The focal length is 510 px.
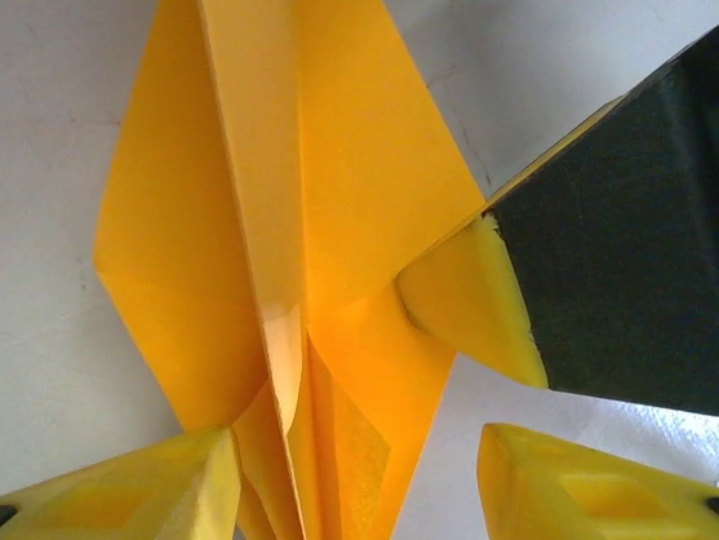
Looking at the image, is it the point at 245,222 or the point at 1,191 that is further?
the point at 245,222

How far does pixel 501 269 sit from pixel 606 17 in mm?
144

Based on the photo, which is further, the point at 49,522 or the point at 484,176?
the point at 484,176

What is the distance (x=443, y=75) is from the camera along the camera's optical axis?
0.149 meters

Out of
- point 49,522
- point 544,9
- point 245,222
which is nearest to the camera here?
point 49,522

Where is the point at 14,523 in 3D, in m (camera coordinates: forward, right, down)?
(0.060, -0.041, 0.031)

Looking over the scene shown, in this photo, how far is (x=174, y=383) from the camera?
117mm

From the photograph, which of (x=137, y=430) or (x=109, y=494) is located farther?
(x=137, y=430)

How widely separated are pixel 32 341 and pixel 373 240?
8.4 cm

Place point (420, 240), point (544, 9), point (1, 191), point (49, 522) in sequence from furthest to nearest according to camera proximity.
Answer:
point (544, 9)
point (420, 240)
point (1, 191)
point (49, 522)

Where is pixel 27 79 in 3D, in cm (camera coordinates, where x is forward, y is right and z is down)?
(9.8, -6.6, -3.8)

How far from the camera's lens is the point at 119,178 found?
0.356 ft

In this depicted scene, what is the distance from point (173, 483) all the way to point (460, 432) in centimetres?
11.2

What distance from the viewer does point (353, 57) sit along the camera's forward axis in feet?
0.450

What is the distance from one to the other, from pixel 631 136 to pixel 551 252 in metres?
0.023

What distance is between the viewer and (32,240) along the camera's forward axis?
0.101 m

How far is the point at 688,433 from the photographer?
0.764ft

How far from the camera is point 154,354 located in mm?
114

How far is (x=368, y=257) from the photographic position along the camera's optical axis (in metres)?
0.141

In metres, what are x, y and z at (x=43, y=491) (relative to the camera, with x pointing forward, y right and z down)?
(0.068, -0.043, 0.030)

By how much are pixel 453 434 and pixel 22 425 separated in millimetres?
117

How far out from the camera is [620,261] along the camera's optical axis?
0.276ft

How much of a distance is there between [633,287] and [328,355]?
0.259 feet
